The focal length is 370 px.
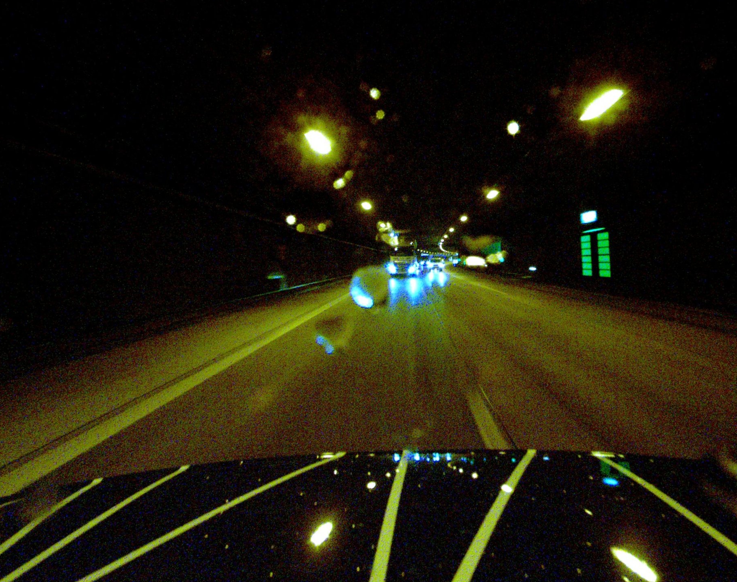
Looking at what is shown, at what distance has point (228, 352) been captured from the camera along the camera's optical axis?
24.5ft

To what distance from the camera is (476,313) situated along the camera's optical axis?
11045 millimetres

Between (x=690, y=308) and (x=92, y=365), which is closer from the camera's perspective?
(x=92, y=365)

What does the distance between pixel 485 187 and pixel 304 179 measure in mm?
8637

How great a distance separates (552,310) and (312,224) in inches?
674

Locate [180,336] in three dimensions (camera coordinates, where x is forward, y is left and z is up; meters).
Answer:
(9.52, 4.49, -1.06)

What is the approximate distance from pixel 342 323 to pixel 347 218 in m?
17.9

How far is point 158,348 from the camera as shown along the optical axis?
26.9 feet

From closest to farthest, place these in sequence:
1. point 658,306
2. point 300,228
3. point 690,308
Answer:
point 690,308
point 658,306
point 300,228

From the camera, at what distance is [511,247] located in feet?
110

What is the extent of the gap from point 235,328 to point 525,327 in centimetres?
736

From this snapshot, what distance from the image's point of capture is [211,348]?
7869 millimetres

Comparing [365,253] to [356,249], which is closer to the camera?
[356,249]

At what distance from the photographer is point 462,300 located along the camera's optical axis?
574 inches

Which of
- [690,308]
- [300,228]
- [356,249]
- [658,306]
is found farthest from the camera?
[356,249]

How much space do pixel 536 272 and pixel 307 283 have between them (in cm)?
1669

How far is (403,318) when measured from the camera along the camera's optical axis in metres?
10.8

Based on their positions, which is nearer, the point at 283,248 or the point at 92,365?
the point at 92,365

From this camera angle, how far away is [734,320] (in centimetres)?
807

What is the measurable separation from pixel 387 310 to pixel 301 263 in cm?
1235

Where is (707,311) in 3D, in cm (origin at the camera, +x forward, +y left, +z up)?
(934, -935, -59)

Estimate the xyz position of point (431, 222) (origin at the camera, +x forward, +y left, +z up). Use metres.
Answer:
(33.08, -5.73, 6.30)

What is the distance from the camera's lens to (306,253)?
24641 millimetres
